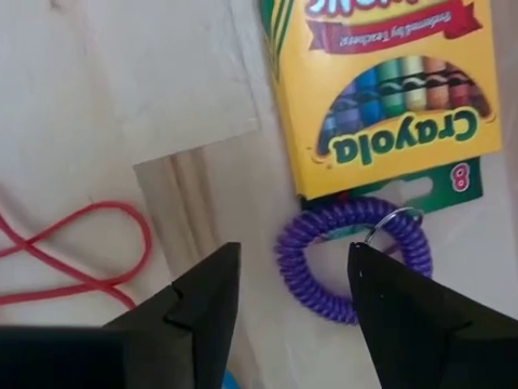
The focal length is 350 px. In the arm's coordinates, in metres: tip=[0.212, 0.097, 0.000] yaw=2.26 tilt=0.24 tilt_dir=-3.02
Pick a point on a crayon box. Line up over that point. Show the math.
Crayon box: pixel (382, 86)
Where the gripper would land: (287, 243)
Gap right in the image ≈ 0.027 m
Gap up in the image ≈ 0.052 m
Image right, in the arm's axes = (cos(yaw), sin(yaw)) = (cos(2.26), sin(2.26)) = (-0.636, 0.772)
Image up, in the arm's axes = (-sin(yaw), cos(yaw)) = (-0.772, -0.636)
Move = gap right × image right + gap up × image up = 0.027 × (-0.636, 0.772) + 0.052 × (-0.772, -0.636) = (-0.057, -0.012) m
New position = tip + move = (0.212, 0.097) + (-0.057, -0.012) = (0.155, 0.085) m
Distance to move = √((-0.057)² + (-0.012)²) = 0.058 m
Lined up before the move (within 0.02 m)? 0.058 ≥ 0.02, so no
